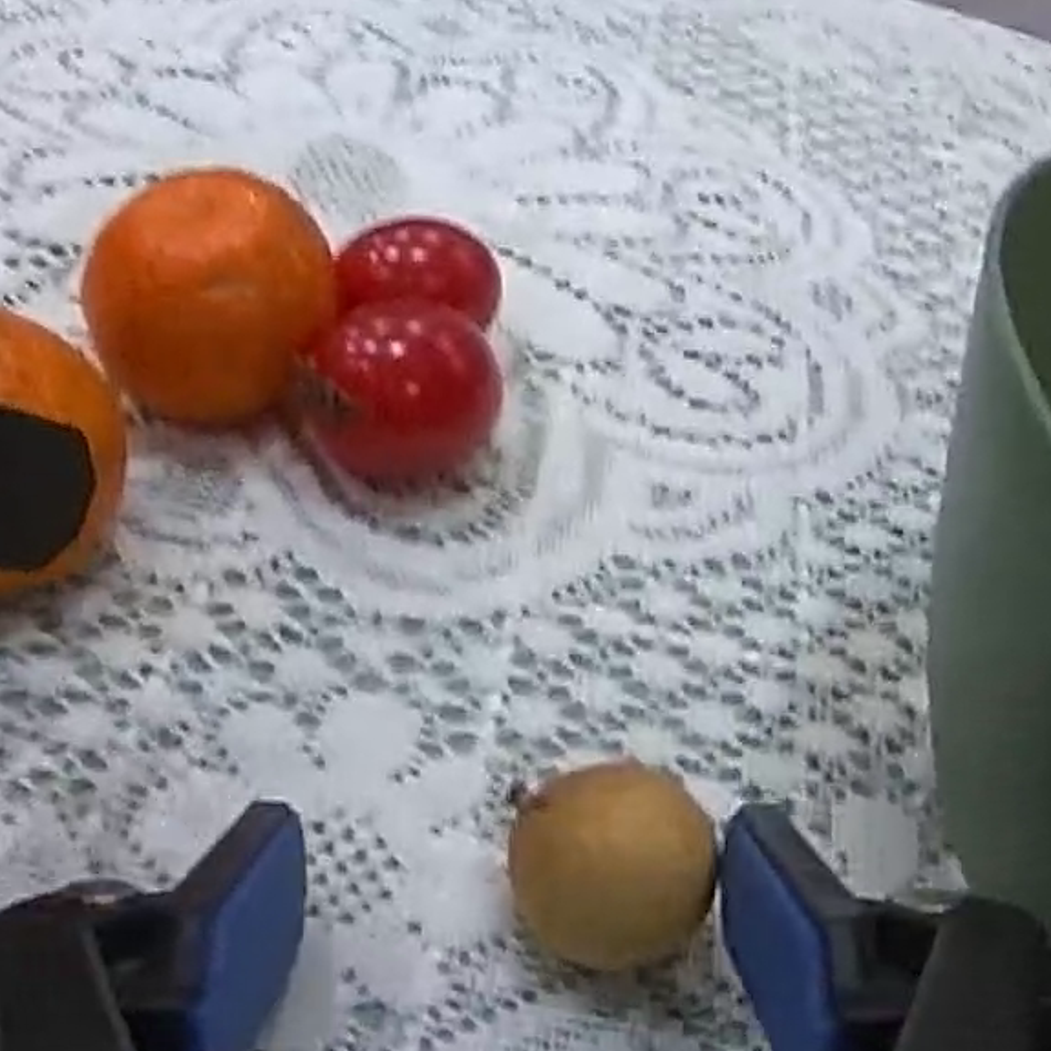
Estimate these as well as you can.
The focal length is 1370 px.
Of the small red fruit near (401, 390) and the small brownish-yellow round fruit near (613, 850), the one farther from the camera is the small red fruit.
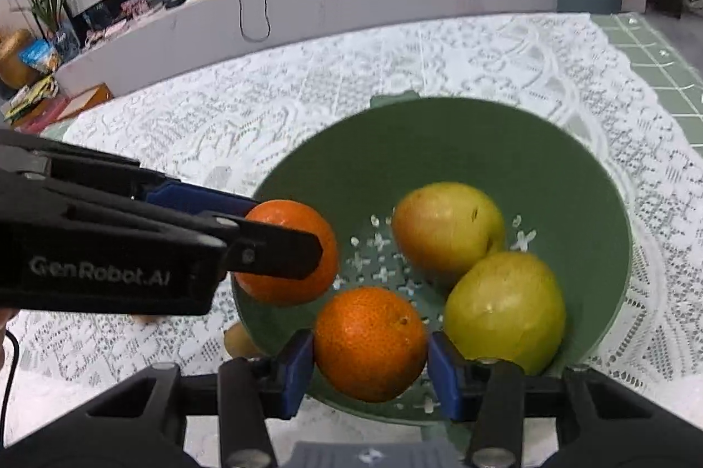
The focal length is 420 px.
Of the green bowl and the orange fruit near (370, 340), the one farther from the camera is the green bowl.
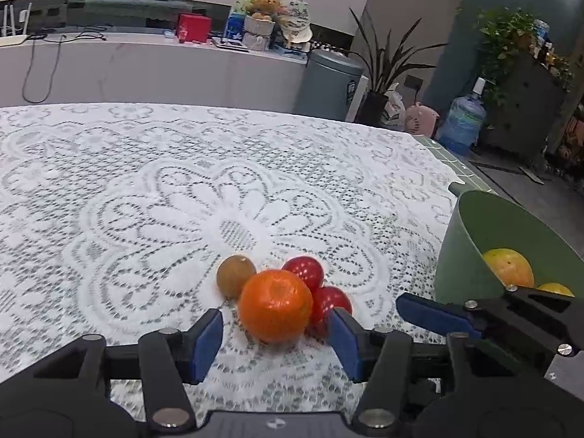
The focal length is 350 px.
Of the small red tomato near (311, 267) and the orange near (274, 305), the one farther from the camera is the small red tomato.
